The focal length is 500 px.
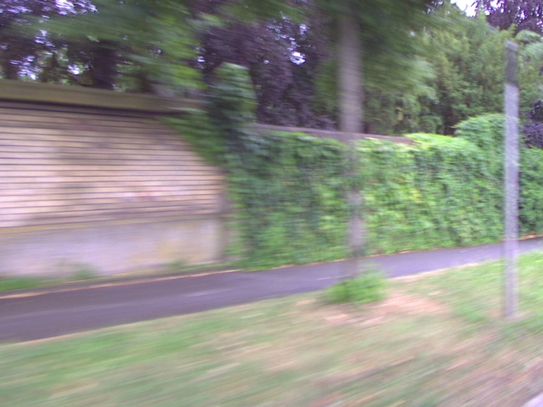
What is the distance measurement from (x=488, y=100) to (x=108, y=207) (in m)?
20.8

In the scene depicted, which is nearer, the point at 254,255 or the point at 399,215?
the point at 254,255

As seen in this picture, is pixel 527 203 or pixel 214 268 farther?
pixel 527 203

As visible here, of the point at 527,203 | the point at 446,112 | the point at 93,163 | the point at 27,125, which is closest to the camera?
the point at 27,125

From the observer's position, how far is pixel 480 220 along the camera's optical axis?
12990mm

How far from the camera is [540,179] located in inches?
614

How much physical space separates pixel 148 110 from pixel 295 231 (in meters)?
3.38

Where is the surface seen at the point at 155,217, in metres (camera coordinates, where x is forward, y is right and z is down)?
(7.73, -1.80, 0.21)

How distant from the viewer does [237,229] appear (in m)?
8.33

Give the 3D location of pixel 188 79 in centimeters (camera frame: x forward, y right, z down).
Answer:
(768, -130, -186)

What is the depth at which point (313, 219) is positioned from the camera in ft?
31.6

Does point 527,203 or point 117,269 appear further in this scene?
point 527,203

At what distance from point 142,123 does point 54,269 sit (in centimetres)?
240

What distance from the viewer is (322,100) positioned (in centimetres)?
1763

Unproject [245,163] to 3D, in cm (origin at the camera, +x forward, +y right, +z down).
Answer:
(855, -45, -67)

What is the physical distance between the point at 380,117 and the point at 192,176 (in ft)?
35.6

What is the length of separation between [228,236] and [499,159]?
32.7 feet

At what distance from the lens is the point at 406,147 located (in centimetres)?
1151

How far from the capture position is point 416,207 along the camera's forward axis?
11867 millimetres

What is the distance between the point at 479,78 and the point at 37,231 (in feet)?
69.8

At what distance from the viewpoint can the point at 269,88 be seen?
1829cm

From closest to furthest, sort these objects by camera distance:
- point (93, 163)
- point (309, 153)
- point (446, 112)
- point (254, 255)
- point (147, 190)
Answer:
point (93, 163) → point (147, 190) → point (254, 255) → point (309, 153) → point (446, 112)

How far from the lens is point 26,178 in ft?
21.4
